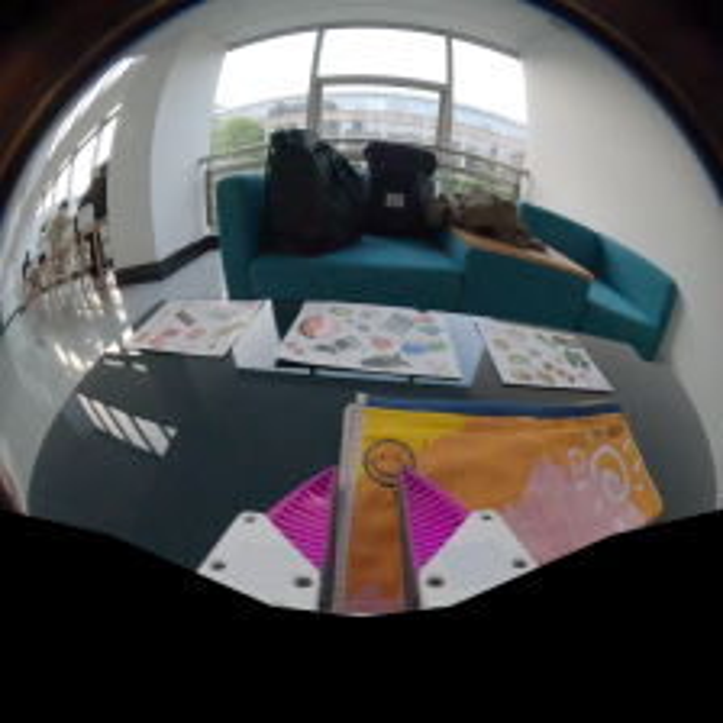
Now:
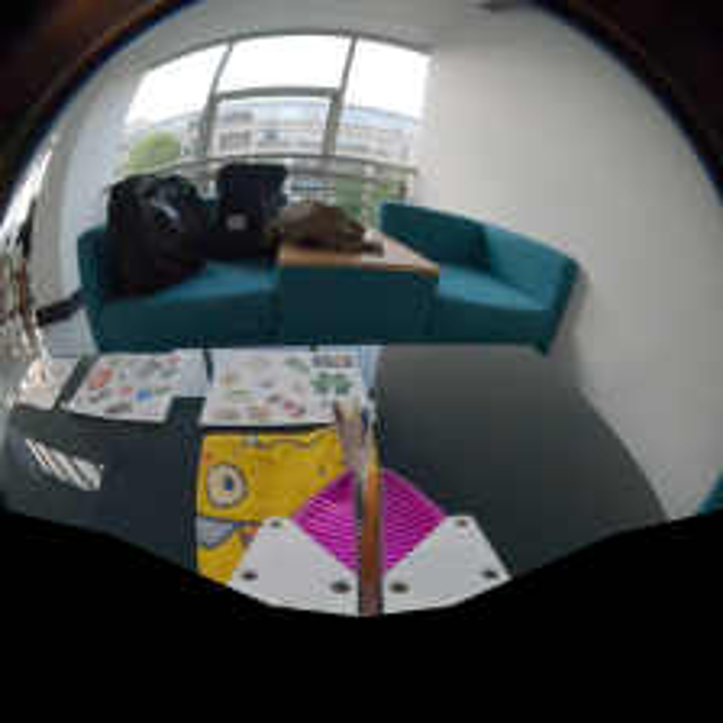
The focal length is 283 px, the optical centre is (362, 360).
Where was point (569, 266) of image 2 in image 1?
[672, 288]
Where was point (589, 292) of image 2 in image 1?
[684, 313]
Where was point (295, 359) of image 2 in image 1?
[541, 336]
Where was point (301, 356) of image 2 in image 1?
[544, 334]
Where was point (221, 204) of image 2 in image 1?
[375, 181]
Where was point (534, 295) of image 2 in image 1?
[644, 309]
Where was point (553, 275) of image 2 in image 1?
[660, 294]
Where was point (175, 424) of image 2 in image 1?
[478, 382]
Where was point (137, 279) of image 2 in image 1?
[303, 236]
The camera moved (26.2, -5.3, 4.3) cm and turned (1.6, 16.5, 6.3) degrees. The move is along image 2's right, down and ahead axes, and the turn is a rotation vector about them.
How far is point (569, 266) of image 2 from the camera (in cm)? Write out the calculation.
In image 1: (672, 288)
Lens distortion: too large to triangulate
Estimated depth: about 85.9 cm
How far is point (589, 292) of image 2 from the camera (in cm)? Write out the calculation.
In image 1: (684, 313)
Lens distortion: too large to triangulate
Estimated depth: about 82.4 cm
